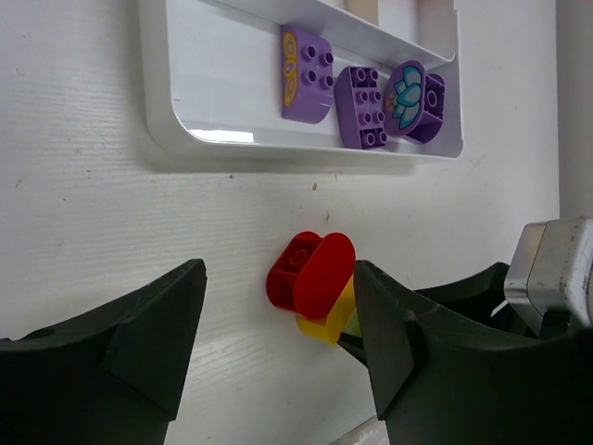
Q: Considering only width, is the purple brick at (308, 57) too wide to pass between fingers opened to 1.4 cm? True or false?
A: True.
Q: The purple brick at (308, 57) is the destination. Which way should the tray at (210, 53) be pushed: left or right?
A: Right.
